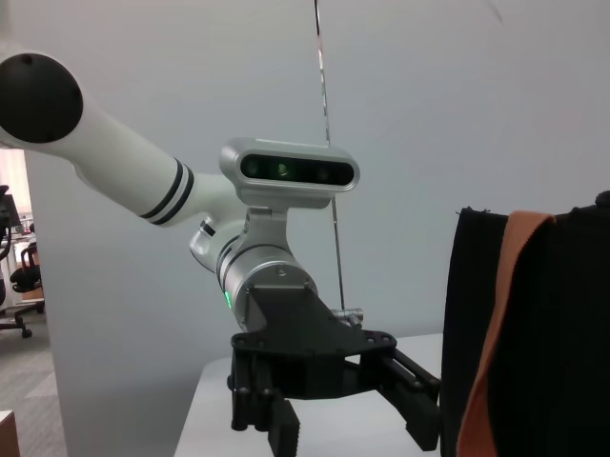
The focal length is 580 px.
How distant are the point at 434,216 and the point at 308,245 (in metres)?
0.17

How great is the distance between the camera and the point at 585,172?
782mm

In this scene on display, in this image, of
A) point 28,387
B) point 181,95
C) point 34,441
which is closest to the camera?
point 181,95

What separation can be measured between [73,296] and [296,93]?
0.39m

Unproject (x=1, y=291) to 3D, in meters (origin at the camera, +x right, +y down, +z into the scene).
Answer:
(-2.062, 0.411, 3.879)

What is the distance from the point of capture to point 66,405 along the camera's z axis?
769 mm

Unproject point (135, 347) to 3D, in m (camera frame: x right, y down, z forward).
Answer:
(-0.233, 0.157, 0.771)

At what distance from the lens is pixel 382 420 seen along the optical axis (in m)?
0.58

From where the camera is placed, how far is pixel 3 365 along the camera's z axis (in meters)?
3.11

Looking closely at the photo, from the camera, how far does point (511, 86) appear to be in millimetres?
766

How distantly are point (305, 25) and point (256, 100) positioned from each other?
113 millimetres

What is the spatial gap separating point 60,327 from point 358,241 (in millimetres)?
408

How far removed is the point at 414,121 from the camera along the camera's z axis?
0.76m

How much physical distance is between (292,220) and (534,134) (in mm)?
342

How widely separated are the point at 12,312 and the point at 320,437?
4.06 m

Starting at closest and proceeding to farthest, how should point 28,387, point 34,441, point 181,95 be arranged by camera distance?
1. point 181,95
2. point 34,441
3. point 28,387

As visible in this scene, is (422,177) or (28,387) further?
(28,387)

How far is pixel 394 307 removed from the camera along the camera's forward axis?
0.78 m

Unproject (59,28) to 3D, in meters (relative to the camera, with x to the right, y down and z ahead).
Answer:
(-0.305, -0.246, 0.707)

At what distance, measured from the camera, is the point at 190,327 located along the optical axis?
77.3cm

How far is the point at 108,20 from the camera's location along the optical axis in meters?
0.71

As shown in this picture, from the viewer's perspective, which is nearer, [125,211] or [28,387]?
[125,211]

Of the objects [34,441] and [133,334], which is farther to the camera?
[34,441]
